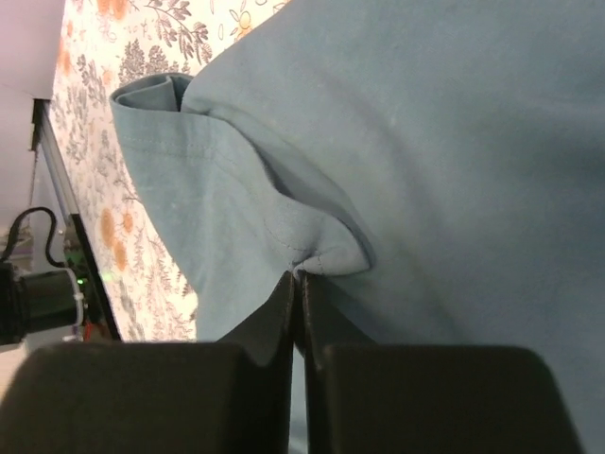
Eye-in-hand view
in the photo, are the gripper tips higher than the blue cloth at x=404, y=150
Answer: no
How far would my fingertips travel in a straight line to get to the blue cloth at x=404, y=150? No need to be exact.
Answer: about 0.06 m
